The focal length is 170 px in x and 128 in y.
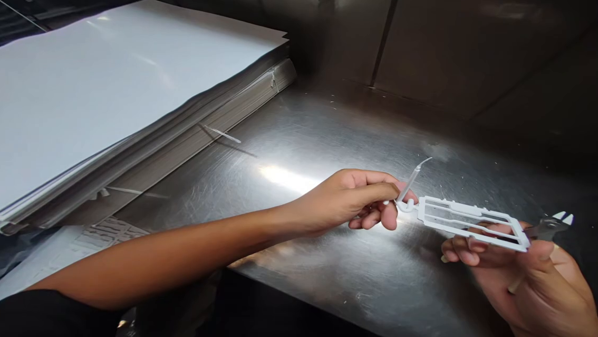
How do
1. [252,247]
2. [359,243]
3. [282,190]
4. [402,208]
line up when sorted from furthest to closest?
1. [282,190]
2. [359,243]
3. [252,247]
4. [402,208]

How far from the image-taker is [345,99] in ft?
1.24

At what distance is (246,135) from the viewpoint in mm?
368

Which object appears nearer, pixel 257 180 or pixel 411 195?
pixel 411 195

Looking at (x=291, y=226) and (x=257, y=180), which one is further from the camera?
(x=257, y=180)

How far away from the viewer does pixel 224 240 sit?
0.18 metres

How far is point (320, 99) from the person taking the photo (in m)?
0.39

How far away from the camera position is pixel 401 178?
0.26 m

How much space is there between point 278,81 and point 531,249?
49.0cm

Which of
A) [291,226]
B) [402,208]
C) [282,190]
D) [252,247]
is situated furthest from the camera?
[282,190]

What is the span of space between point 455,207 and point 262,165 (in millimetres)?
294

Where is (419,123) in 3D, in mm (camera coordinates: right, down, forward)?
(258, -132, 316)

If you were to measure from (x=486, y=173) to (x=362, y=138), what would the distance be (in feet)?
0.86

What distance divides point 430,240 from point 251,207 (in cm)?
28.8

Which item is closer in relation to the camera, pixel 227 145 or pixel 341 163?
pixel 341 163

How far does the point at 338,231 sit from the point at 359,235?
34 mm

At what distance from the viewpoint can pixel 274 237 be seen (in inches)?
6.92

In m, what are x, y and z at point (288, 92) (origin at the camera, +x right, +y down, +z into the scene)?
(-0.019, -0.235, 0.421)

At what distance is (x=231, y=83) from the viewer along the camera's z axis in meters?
0.32

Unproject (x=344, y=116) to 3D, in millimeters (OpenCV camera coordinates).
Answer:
(97, -148, 353)

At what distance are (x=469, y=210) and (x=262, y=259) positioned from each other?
0.27 meters

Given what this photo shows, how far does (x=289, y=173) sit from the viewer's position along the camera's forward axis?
0.996 ft

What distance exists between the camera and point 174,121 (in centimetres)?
28.9
